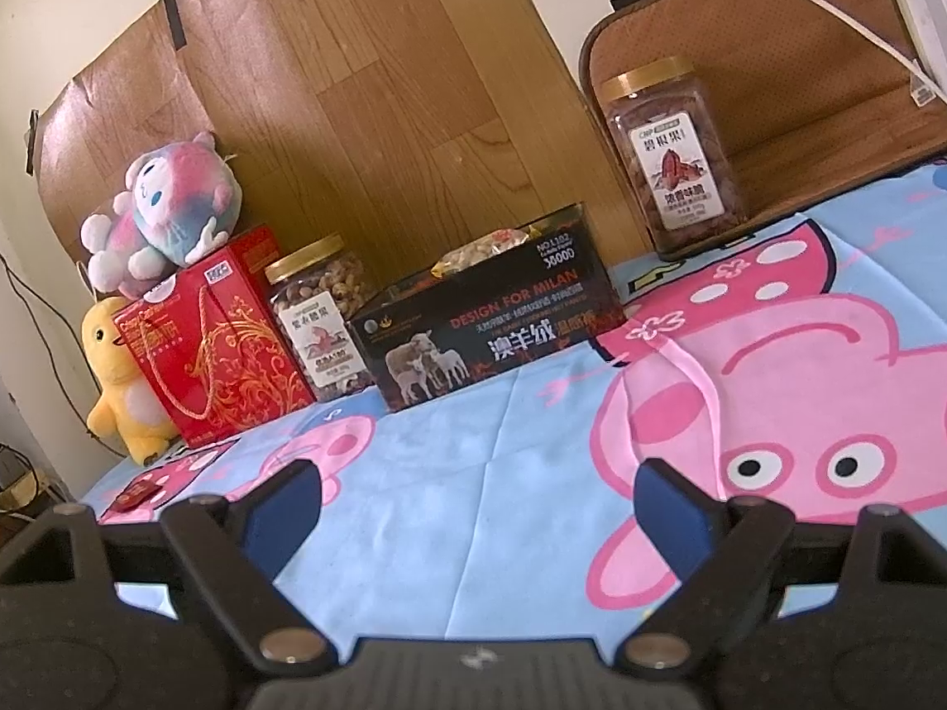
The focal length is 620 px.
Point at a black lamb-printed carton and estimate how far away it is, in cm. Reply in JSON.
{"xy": [433, 334], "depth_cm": 45.3}
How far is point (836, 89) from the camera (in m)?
0.527
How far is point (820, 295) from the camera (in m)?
0.315
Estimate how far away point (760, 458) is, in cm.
22.9
